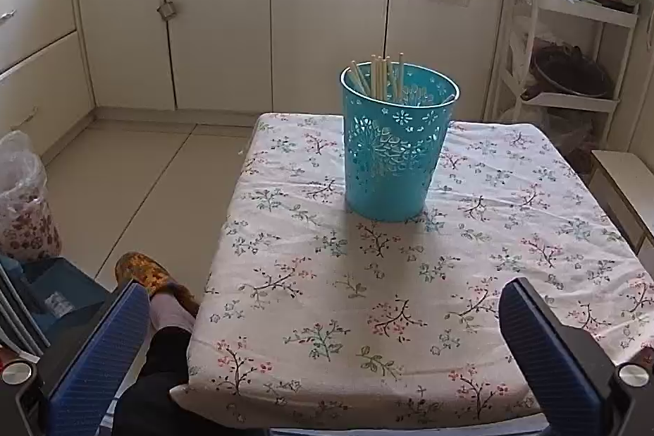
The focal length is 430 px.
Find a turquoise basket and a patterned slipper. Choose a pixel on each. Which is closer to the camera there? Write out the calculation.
Turquoise basket: at (393, 145), depth ≈ 45.4 cm
Patterned slipper: at (134, 267), depth ≈ 84.4 cm
Depths: 45.4 < 84.4
Answer: turquoise basket
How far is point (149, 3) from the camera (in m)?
1.351
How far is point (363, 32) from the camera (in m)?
1.361
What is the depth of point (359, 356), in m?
0.351
